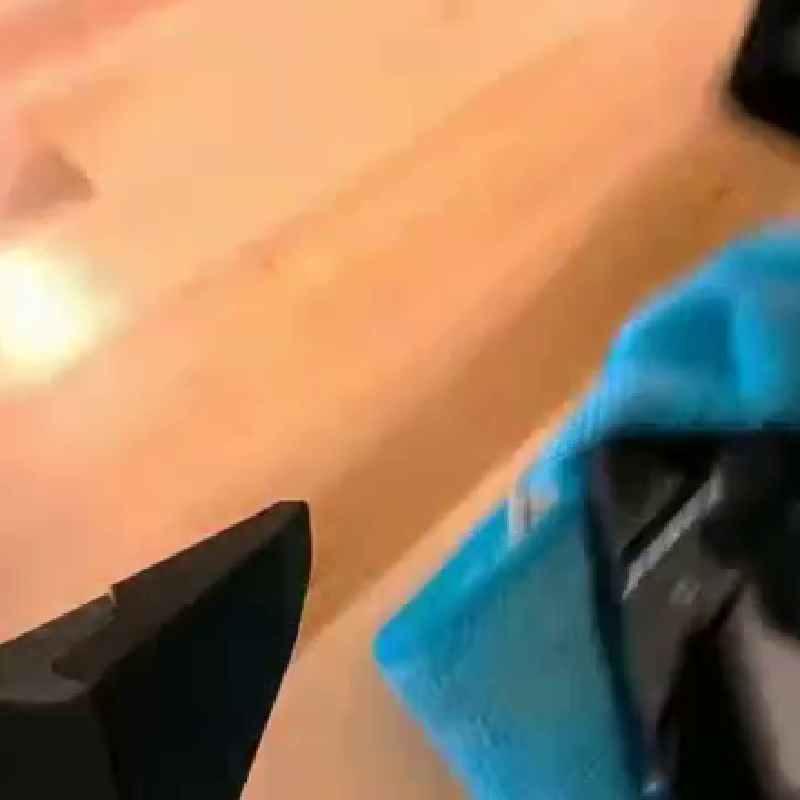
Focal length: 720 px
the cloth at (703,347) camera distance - 15.6 cm
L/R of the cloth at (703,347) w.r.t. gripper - Right
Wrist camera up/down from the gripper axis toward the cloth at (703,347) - Up
